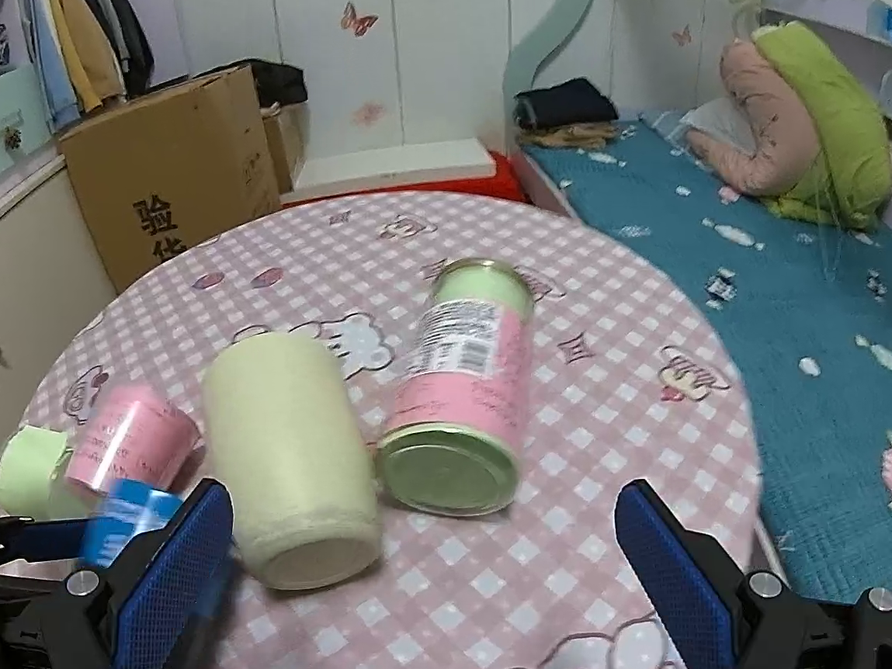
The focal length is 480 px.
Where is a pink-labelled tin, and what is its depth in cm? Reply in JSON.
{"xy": [459, 397], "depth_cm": 19.9}
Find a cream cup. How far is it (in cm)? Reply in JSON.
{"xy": [289, 459], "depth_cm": 18.2}
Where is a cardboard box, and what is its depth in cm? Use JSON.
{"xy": [172, 188], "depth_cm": 95.4}
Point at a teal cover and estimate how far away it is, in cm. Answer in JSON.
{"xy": [809, 327], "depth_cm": 69.2}
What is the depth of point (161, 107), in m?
0.815
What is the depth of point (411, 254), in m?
0.424
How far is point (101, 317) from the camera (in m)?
0.408
